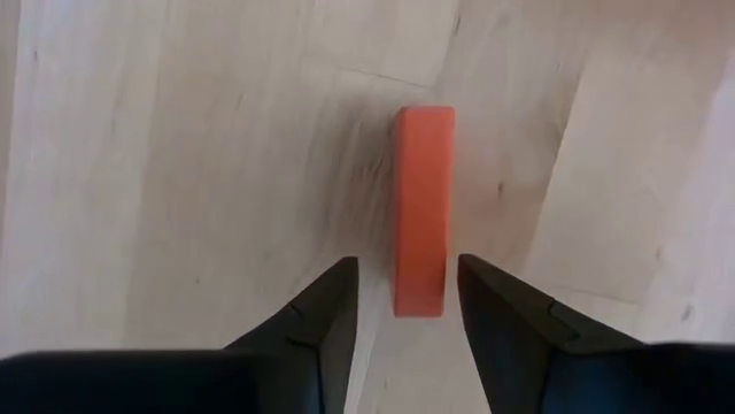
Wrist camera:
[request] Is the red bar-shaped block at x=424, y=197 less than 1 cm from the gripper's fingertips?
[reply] no
